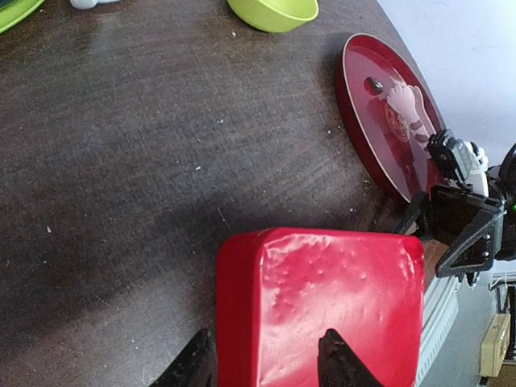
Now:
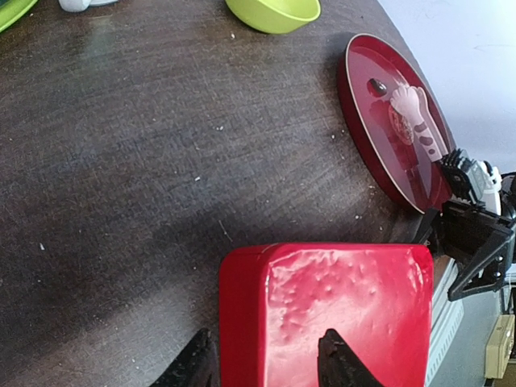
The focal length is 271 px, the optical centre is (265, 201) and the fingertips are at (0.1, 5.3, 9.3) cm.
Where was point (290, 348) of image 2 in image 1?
[283, 327]
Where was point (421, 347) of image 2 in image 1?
[413, 337]
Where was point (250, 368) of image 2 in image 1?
[244, 347]
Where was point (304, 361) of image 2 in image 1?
[297, 341]
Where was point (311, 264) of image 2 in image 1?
[304, 248]
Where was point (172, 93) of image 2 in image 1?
[175, 87]
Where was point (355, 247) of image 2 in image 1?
[347, 234]
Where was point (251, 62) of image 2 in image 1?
[250, 59]
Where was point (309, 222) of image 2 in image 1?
[304, 213]
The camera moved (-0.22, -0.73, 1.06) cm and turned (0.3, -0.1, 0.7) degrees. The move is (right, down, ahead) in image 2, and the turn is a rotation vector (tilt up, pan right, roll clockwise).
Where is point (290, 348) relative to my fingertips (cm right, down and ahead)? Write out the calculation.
Match in image 1: (283, 327)
Lens distortion: too large to triangulate
Estimated depth ≈ 13.3 cm
Right of the camera ≈ 1.4 cm
Down from the camera ≈ 8.0 cm
Offset = (right, down, depth) − fingertips = (1.4, 8.0, 13.3) − (0.1, 5.3, 9.3) = (1.3, 2.7, 4.0) cm
Between the fingers? no
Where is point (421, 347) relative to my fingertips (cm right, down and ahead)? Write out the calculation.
Match in image 1: (413, 337)
Lens distortion: too large to triangulate
Estimated depth ≈ 19.4 cm
Right of the camera ≈ 14.2 cm
Down from the camera ≈ 13.3 cm
Offset = (right, down, depth) − fingertips = (14.2, 13.3, 19.4) − (0.1, 5.3, 9.3) = (14.1, 8.0, 10.1) cm
Between the fingers? no
